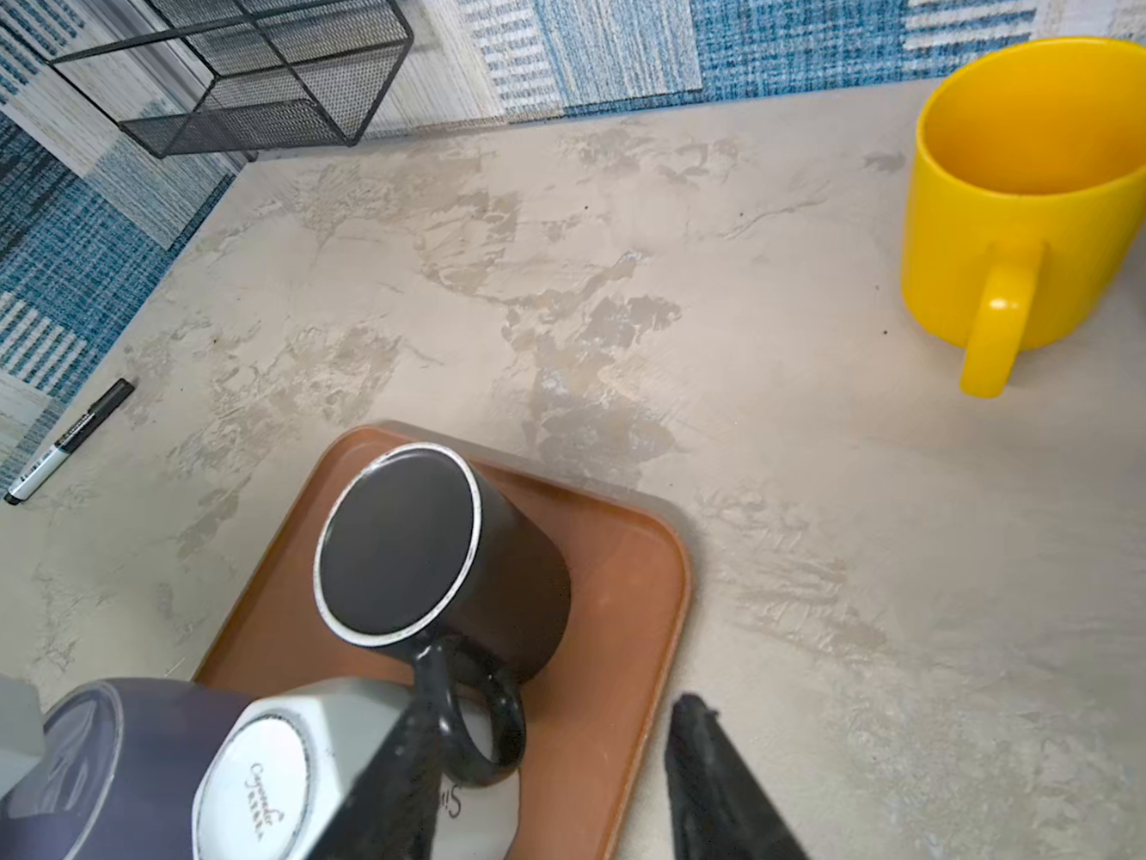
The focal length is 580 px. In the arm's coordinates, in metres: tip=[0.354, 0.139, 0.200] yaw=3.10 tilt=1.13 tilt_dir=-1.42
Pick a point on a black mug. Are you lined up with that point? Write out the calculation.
Black mug: pixel (440, 581)
Spot straight below the gripper: (725, 803)
Offset right in the image ≈ -0.078 m
Offset up in the image ≈ 0.063 m
Image right, in the arm's axes = (cos(yaw), sin(yaw)) = (cos(3.10), sin(3.10)) = (-0.999, 0.042)
Image up, in the arm's axes = (-sin(yaw), cos(yaw)) = (-0.042, -0.999)
Move = offset right × image right + offset up × image up = -0.078 × (-0.999, 0.042) + 0.063 × (-0.042, -0.999) = (0.075, -0.066) m
Goal = tip + move = (0.354, 0.139) + (0.075, -0.066) = (0.429, 0.073) m
Length of the move = √(0.075² + (-0.066)²) = 0.100 m
Lined up (within 0.02 m)? 0.100 ≥ 0.02, so no
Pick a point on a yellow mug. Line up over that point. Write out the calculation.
Yellow mug: pixel (1054, 130)
Spot straight below the gripper: (725, 803)
Offset right in the image ≈ 0.191 m
Offset up in the image ≈ 0.219 m
Image right, in the arm's axes = (cos(yaw), sin(yaw)) = (cos(3.10), sin(3.10)) = (-0.999, 0.042)
Image up, in the arm's axes = (-sin(yaw), cos(yaw)) = (-0.042, -0.999)
Move = offset right × image right + offset up × image up = 0.191 × (-0.999, 0.042) + 0.219 × (-0.042, -0.999) = (-0.200, -0.211) m
Goal = tip + move = (0.354, 0.139) + (-0.200, -0.211) = (0.154, -0.072) m
Length of the move = √((-0.200)² + (-0.211)²) = 0.291 m
Lined up already (within 0.02 m)? 0.291 ≥ 0.02, so no
